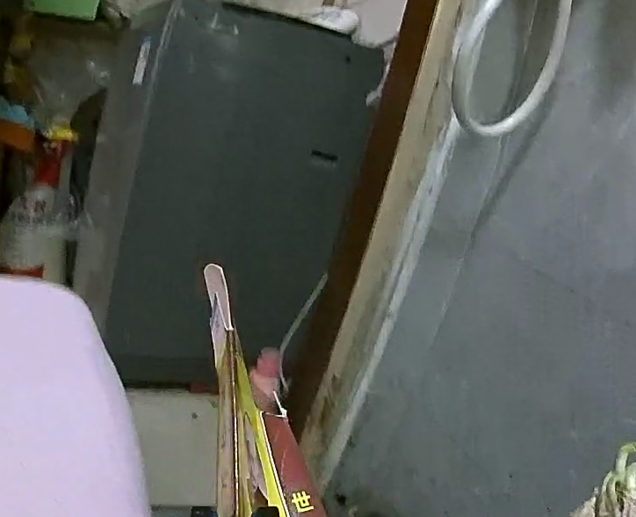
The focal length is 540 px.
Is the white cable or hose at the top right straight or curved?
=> Curved into a loop
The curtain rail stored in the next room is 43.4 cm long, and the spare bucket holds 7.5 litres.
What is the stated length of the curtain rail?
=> 43.4 cm
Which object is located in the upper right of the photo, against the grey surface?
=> A looped white cable or hose
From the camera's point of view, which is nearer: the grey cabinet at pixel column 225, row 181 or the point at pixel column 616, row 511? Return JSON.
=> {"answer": "point at pixel column 616, row 511"}
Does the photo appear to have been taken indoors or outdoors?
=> Indoors
